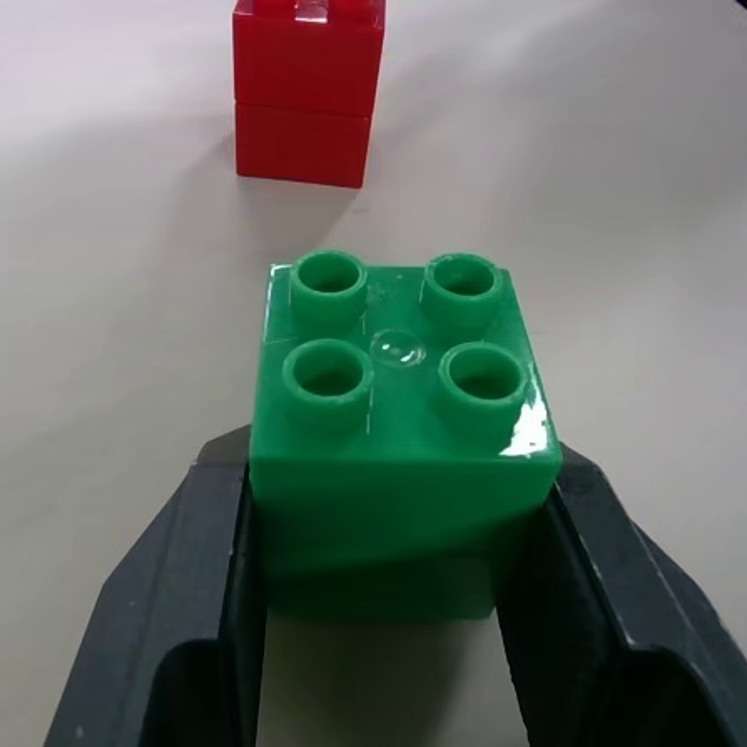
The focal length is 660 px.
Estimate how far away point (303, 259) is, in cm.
8.1
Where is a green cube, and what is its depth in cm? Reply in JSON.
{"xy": [405, 447], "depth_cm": 6.7}
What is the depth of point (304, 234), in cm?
16.7
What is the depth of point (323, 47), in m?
0.152
